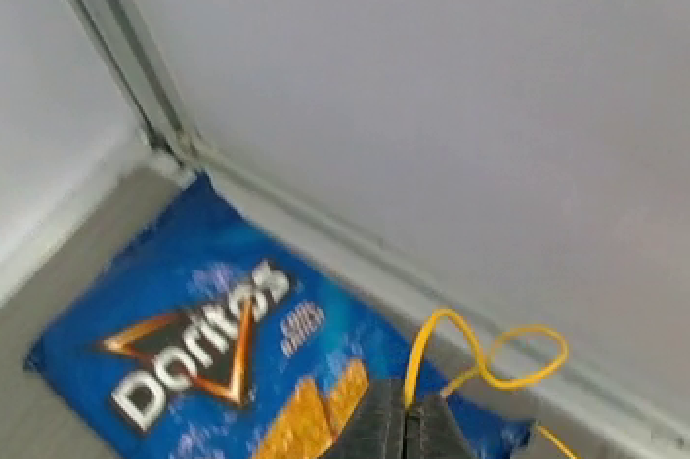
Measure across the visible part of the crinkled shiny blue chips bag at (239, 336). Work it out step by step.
Physical span ~ 16.7 cm
Edges: (124, 456), (310, 264)
Span in the image = sqrt((310 - 124)**2 + (456 - 264)**2) = 267 px
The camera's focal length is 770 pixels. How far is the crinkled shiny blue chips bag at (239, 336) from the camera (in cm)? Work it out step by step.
Distance = focal length * physical span / span in the image = 770 * 16.7 / 267 = 48.2 cm
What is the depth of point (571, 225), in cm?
41.1
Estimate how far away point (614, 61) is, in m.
0.301
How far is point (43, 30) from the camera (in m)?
0.495
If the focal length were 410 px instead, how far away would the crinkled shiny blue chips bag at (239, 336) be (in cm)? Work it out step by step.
Distance = focal length * physical span / span in the image = 410 * 16.7 / 267 = 25.6 cm
